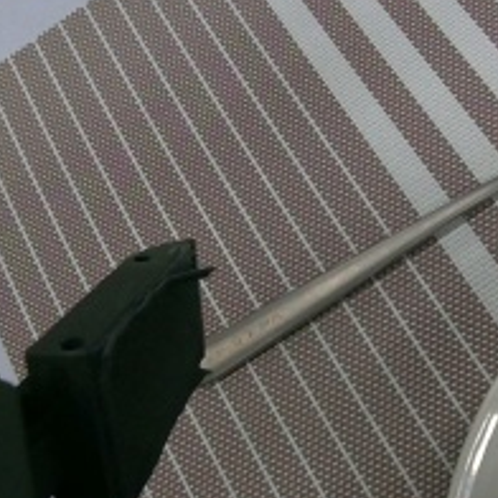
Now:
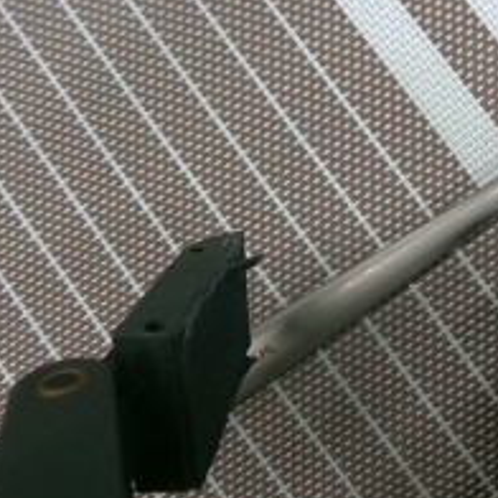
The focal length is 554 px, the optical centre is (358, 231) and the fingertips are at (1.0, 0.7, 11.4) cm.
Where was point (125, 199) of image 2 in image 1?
[162, 226]
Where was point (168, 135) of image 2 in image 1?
[197, 187]
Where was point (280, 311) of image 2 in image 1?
[256, 306]
